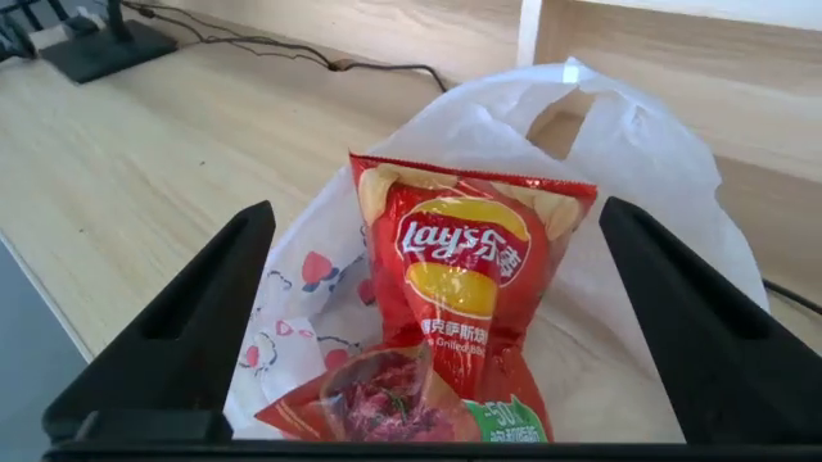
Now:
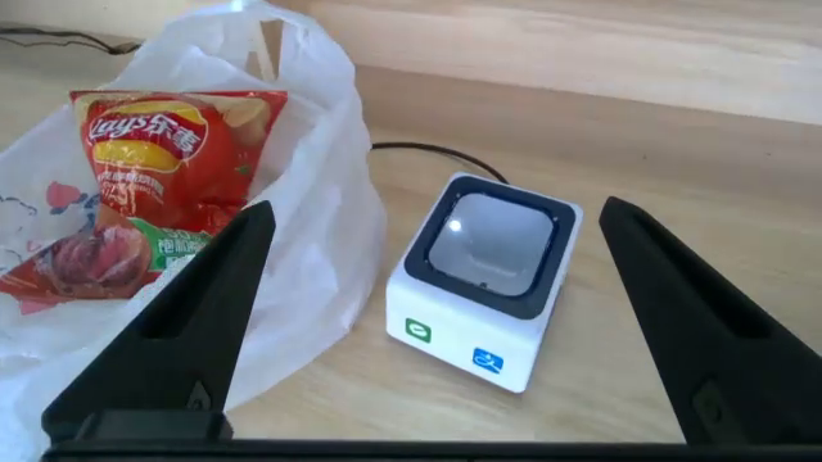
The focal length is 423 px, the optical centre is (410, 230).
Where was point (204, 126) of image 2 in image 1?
[527, 243]
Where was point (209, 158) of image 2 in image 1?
[522, 283]
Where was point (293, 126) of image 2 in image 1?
[584, 226]
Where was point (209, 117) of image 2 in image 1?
[533, 230]
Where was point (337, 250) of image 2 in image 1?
out of view
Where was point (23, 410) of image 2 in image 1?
out of view
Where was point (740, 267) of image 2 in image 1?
out of view
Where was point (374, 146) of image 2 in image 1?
hidden
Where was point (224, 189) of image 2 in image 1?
[518, 317]
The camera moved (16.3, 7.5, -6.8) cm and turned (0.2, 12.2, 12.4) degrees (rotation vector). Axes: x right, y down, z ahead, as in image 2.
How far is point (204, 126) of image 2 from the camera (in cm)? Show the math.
In image 1: (527, 243)
Lens distortion: small
Corrected for the turn = (527, 243) rotated by (-0.2, -12.2, -12.4) degrees = (435, 229)
Parallax in x = 435 - 204 = 231 px
Pixels from centre = 435 - 410 = 25 px
Depth = (focal length * move right - pixels from centre * move ahead) / parallax = (423 * 16.3 - 25 * (-6.8)) / 231 = (6894.9 - (-170)) / 231 = 7064.9 / 231 = 30.6 cm
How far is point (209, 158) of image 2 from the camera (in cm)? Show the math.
In image 1: (522, 283)
Lens distortion: small
Corrected for the turn = (522, 283) rotated by (-0.2, -12.2, -12.4) degrees = (439, 268)
Parallax in x = 439 - 209 = 230 px
Pixels from centre = 439 - 410 = 29 px
Depth = (focal length * move right - pixels from centre * move ahead) / parallax = (423 * 16.3 - 29 * (-6.8)) / 230 = (6894.9 - (-197.2)) / 230 = 7092.1 / 230 = 30.8 cm
